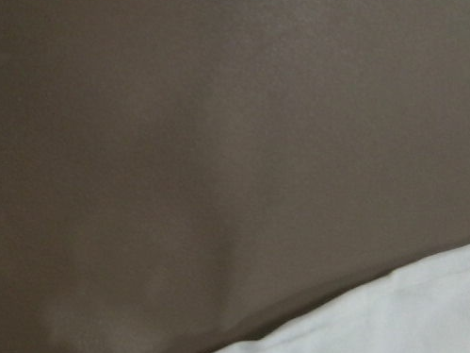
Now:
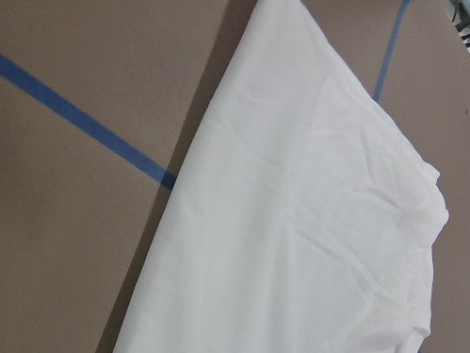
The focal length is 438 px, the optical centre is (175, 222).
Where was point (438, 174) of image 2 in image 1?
out of view
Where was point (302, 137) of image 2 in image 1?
out of view
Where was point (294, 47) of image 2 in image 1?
out of view
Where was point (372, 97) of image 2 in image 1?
out of view
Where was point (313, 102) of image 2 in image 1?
out of view
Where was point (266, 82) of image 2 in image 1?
out of view
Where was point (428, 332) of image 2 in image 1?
out of view
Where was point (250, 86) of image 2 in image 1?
out of view
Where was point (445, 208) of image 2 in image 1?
out of view
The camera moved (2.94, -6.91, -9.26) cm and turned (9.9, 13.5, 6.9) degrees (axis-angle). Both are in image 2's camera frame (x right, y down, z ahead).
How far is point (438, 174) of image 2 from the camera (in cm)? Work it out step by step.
Same point in image 1: out of view, so can't triangulate
Depth by eye ≈ 50.0 cm
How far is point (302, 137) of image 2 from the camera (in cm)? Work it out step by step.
Same point in image 1: out of view, so can't triangulate
Depth by eye ≈ 35.9 cm
